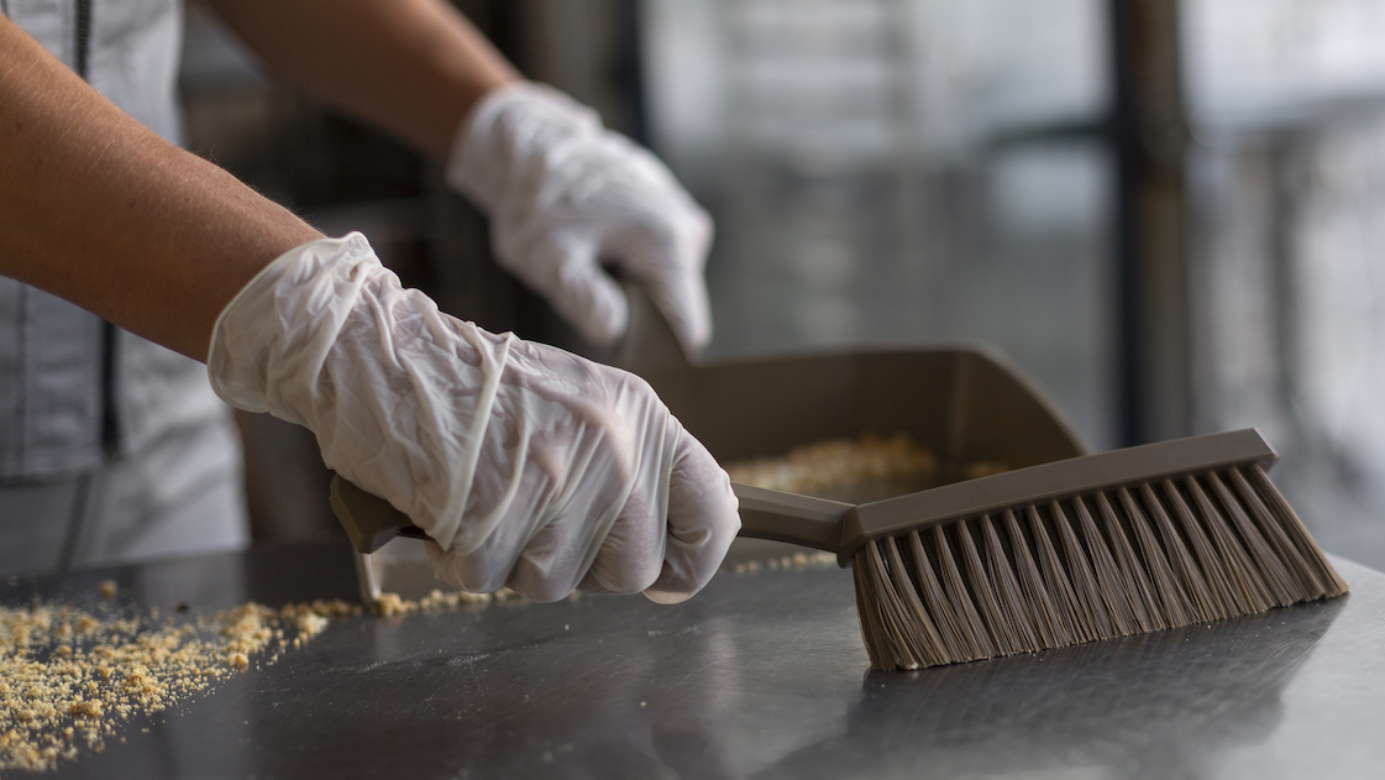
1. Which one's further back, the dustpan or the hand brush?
The dustpan.
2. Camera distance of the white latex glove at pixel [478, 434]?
58.5 centimeters.
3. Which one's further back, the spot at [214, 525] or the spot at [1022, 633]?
The spot at [214, 525].
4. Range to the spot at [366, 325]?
59.8 centimeters.
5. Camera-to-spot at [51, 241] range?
59.5 centimeters.
